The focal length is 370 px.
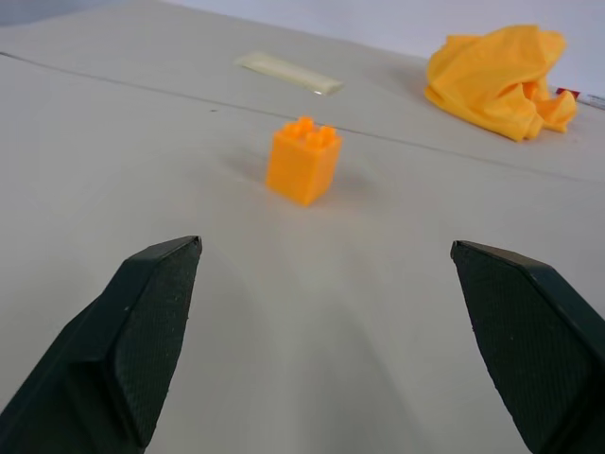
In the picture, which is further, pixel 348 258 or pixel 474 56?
pixel 474 56

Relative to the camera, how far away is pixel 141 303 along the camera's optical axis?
65 mm

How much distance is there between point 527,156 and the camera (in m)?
0.357

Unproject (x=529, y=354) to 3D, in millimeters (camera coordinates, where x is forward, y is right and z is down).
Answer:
(69, 43, 24)

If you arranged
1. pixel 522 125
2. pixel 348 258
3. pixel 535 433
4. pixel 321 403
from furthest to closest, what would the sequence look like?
1. pixel 522 125
2. pixel 348 258
3. pixel 321 403
4. pixel 535 433

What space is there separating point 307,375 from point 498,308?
0.074 m

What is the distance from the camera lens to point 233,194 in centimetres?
21.3

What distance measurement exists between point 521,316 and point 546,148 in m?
0.393

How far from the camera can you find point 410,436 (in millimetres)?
117

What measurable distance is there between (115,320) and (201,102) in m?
0.280

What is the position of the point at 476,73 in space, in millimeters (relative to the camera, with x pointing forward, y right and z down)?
(454, 215, -192)

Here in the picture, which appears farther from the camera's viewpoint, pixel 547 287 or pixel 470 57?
pixel 470 57

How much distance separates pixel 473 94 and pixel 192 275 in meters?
0.455

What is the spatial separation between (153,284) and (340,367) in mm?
88

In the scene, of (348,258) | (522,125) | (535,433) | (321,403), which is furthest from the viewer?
(522,125)

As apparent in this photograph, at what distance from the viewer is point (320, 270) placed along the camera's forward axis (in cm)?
17.6

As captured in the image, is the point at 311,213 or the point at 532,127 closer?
the point at 311,213

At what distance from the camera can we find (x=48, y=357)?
5.6cm

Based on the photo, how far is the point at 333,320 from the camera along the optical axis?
0.153 m

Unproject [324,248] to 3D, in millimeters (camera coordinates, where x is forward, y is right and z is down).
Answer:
(190, 11, 10)

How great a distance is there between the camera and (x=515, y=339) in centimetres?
7.3

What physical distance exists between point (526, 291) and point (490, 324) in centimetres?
1.4

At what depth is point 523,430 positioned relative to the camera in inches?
2.74
